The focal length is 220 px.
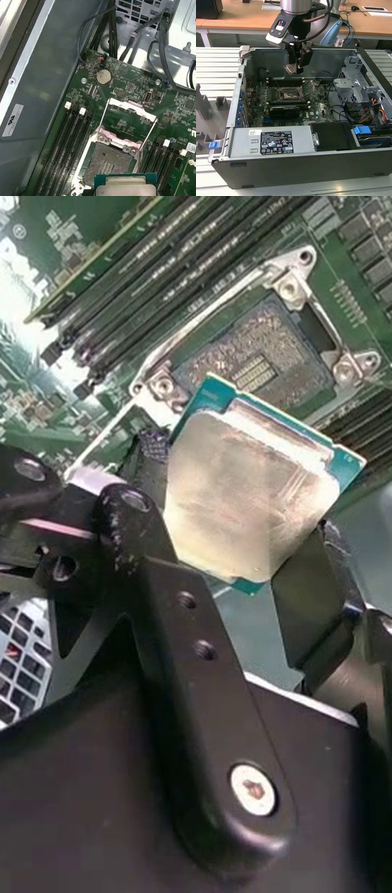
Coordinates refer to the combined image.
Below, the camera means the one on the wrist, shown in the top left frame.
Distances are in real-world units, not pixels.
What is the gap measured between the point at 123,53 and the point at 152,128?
11.6 centimetres

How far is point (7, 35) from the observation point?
1.157 feet

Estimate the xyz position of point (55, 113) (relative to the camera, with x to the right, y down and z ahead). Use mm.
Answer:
(-56, 21, 300)

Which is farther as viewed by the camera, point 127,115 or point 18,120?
point 127,115

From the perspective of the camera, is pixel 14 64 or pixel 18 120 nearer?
pixel 14 64

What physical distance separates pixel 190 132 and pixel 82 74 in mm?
166

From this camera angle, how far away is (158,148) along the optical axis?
28.2 centimetres

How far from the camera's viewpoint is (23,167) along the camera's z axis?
0.888 ft

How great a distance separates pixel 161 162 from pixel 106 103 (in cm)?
10.7

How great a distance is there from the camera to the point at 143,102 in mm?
296

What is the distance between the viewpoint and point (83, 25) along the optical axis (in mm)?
275

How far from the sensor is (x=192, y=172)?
278 mm

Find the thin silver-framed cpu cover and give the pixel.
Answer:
(129, 106)

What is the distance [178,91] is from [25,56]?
0.209m

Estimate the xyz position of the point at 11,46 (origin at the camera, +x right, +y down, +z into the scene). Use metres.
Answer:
(-0.060, -0.036, 0.162)

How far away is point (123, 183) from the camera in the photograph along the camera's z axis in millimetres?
152

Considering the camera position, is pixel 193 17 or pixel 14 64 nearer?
pixel 14 64

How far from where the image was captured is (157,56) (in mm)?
317
